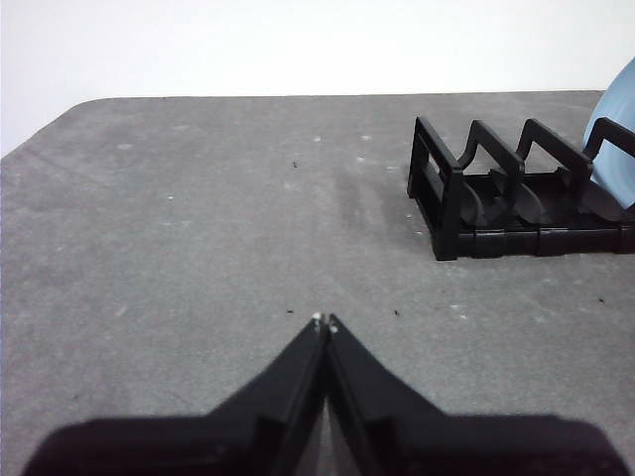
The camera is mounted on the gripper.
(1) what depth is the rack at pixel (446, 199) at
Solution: Approximately 33.7 cm.
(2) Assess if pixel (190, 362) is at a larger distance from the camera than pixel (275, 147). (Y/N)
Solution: N.
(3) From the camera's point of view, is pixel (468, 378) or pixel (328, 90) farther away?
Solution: Pixel (328, 90).
